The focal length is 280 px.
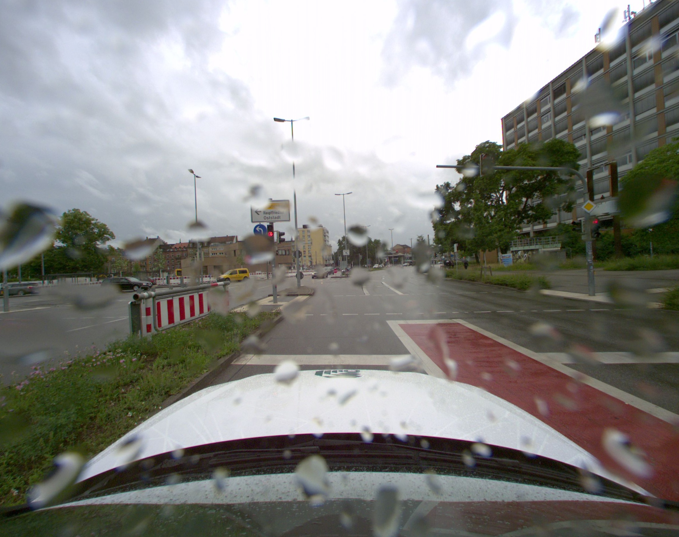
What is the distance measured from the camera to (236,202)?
11.6 m

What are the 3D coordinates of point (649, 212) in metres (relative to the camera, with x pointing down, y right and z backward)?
(-2.49, 13.82, -12.61)

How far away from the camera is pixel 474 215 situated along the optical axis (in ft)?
67.1

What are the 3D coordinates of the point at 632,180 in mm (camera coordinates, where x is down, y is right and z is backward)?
(-4021, 13490, -12983)

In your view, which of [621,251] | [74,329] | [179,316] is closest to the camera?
[179,316]

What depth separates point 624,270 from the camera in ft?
68.3

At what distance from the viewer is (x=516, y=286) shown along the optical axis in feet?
53.0

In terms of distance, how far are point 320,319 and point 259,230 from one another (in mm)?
5834

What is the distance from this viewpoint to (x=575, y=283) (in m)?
15.6

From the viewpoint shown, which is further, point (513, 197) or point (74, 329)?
point (513, 197)

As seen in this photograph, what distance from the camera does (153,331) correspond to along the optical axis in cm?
506

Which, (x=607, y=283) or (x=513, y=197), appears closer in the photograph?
(x=607, y=283)

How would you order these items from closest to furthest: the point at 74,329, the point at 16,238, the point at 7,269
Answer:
the point at 74,329
the point at 7,269
the point at 16,238

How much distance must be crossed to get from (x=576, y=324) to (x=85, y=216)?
10166cm

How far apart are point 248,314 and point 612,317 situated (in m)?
9.60

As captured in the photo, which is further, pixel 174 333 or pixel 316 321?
pixel 316 321

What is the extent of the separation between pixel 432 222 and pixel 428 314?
50612 mm

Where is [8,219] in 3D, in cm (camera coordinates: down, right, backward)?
(-1193, -8189, -6627)

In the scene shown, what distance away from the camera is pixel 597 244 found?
31.6 metres

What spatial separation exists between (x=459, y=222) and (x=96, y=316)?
47.1 m

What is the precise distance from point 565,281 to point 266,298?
1761 centimetres

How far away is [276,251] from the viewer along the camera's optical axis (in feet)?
206

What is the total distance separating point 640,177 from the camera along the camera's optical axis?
41.6 feet
